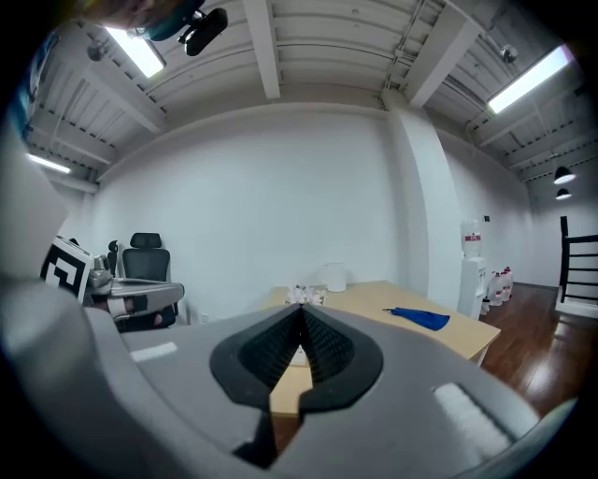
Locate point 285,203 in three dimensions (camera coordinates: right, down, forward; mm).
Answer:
(-147, -291, 1186)

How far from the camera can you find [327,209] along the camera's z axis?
1.18m

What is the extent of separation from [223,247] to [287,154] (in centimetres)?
103.5

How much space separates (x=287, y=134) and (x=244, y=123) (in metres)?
0.53

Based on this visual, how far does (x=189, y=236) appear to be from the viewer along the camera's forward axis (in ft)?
3.89

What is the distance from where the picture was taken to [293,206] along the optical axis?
1185mm

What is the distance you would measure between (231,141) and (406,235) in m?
2.00

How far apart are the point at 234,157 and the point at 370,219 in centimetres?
142.9

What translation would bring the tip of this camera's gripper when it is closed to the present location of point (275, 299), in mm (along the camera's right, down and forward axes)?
(-178, 371, 791)

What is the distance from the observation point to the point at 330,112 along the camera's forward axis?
3.965 ft

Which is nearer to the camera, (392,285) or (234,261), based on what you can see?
(392,285)

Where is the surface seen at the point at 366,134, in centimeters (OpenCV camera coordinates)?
(66.8, -107.3, 119.9)

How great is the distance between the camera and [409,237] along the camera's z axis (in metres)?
1.14

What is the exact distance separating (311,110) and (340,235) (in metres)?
1.36

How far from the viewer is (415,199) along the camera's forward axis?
1036 mm

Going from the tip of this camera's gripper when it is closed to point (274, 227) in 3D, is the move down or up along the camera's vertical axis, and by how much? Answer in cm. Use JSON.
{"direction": "up", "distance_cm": 13.4}

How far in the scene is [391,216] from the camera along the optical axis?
1.18 meters

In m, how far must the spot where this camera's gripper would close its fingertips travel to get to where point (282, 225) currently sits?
1.10

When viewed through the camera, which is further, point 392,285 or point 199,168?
point 199,168

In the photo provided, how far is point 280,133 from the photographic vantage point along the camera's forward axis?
1.21m

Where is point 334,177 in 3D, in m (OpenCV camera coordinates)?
(0.291, -0.538, 1.189)

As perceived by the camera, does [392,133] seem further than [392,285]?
Yes

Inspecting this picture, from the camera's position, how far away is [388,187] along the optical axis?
1.18 m

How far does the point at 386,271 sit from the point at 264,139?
5.624 ft

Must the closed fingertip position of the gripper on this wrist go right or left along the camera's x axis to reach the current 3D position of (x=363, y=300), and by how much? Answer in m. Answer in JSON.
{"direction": "right", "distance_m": 0.384}
